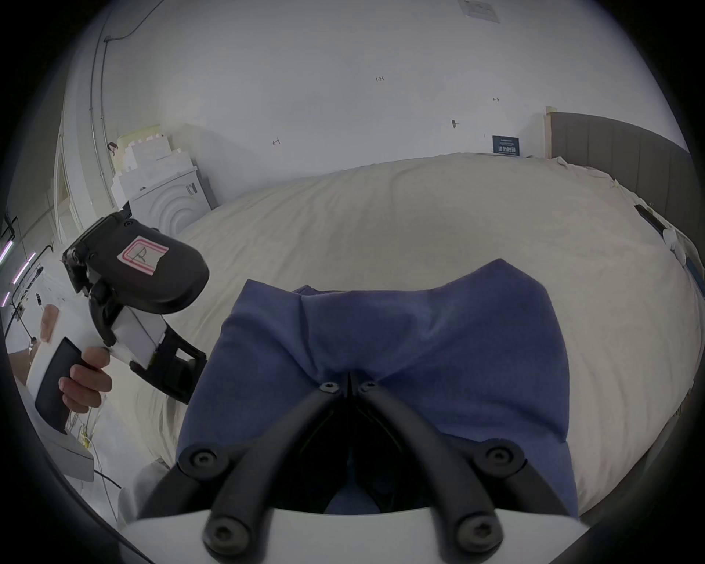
In the comparison between the spot at pixel (327, 362) and the spot at pixel (508, 158), the closer to the camera is the spot at pixel (327, 362).
In this image, the depth of the spot at pixel (201, 214) is roughly 1086 millimetres.
A string stretched from the spot at pixel (327, 362) to the spot at pixel (289, 131) would measure 1259 millimetres.
From where the picture was taken, the spot at pixel (350, 99) is about 799 millimetres away.
The depth of the spot at pixel (289, 131) exceeds that of the spot at pixel (207, 330) by 744 millimetres.
The estimated depth of the spot at pixel (224, 159) from the camera is 1062 millimetres.
The actual distance between the spot at pixel (350, 99) and the spot at pixel (207, 330) is close to 1169 millimetres.
